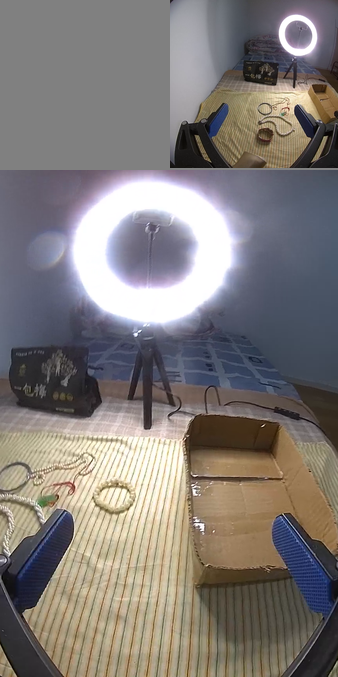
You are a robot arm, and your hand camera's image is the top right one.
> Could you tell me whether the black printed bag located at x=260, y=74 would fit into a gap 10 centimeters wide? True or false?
false
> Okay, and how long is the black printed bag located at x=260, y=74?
23.7 centimeters
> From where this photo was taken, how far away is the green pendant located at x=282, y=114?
33.8 centimeters
